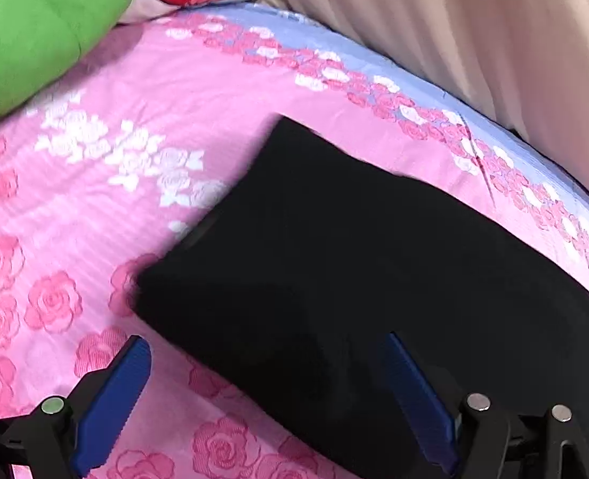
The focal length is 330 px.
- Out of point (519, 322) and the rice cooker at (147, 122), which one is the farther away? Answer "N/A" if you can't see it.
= N/A
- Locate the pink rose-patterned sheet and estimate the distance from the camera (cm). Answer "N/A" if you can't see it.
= (16, 304), 12.7 centimeters
